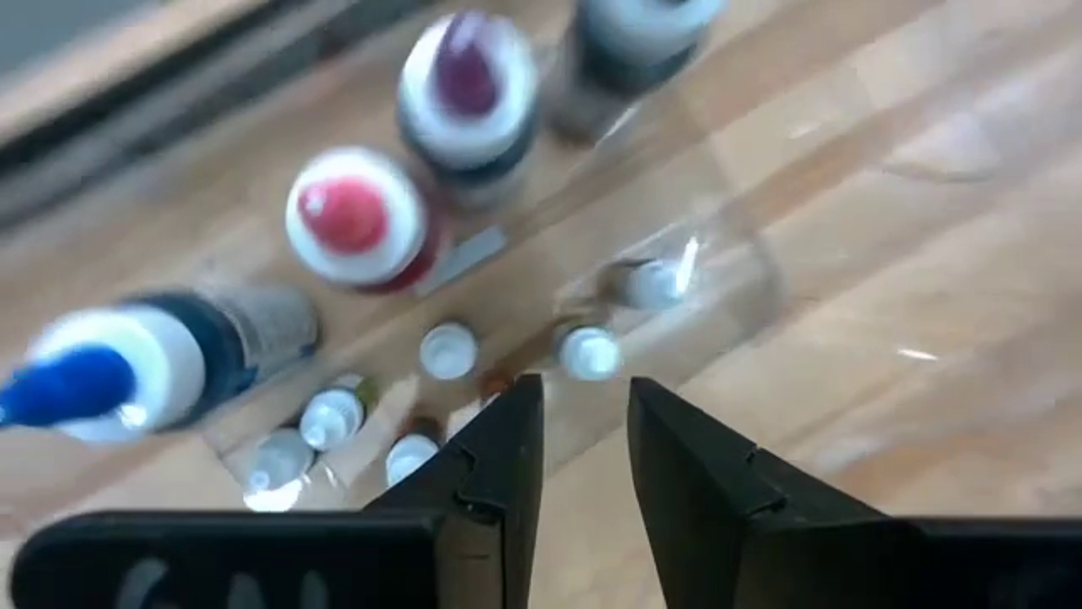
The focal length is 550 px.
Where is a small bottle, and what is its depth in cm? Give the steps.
Position in the image: (366, 230)
Opposite edges: (316, 271), (410, 178)
Size in the image = sqrt((410 - 316)^2 + (271 - 178)^2) = 132 px
Physical size: about 2.8 cm
Depth = focal length * physical size / size in the image = 550 * 2.8 / 132 = 11.7 cm
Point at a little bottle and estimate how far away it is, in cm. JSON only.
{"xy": [141, 362], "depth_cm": 11.3}
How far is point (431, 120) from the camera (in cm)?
11.8
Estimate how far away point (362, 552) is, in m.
0.035
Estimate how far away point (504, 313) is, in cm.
21.7
